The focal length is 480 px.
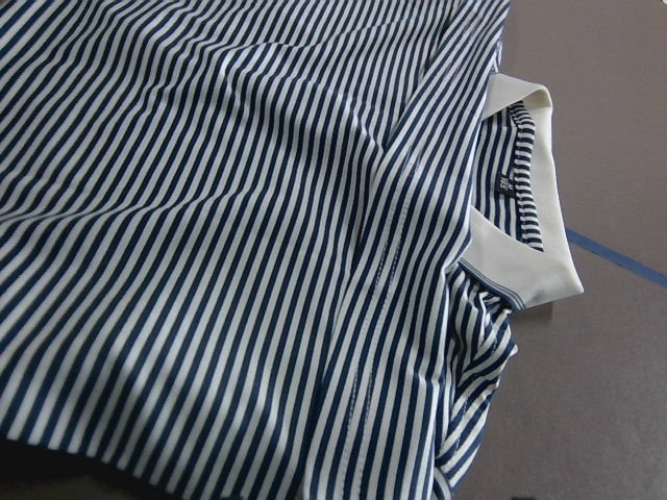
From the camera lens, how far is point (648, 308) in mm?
293

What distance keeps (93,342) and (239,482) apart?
78 mm

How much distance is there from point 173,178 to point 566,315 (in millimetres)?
226

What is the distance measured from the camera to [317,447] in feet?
0.638

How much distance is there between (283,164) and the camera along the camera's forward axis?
0.266 metres

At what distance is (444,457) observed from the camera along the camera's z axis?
0.675 feet

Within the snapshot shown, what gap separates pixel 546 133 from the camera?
1.084ft

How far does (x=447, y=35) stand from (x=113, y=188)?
268 mm

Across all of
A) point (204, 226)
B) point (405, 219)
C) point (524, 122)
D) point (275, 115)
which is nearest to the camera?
point (204, 226)

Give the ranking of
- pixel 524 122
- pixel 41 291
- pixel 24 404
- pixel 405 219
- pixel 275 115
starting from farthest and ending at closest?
1. pixel 524 122
2. pixel 275 115
3. pixel 405 219
4. pixel 41 291
5. pixel 24 404

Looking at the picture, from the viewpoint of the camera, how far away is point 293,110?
0.280 m

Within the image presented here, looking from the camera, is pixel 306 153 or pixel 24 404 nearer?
pixel 24 404

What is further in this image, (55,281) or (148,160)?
(148,160)

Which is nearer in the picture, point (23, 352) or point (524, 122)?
point (23, 352)

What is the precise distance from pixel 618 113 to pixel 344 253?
0.964ft

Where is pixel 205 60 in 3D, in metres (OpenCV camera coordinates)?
(-0.075, -0.109, 0.280)

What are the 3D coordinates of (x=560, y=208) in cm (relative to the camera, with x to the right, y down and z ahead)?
(14.8, -2.6, 31.6)

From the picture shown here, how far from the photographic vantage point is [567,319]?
0.890ft

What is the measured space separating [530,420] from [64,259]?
22.6 centimetres

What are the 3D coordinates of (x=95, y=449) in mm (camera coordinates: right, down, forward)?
(-88, 74, 177)

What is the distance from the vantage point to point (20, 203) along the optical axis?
21.4 cm

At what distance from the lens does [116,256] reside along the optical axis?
211mm

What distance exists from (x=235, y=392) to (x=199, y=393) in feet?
0.046
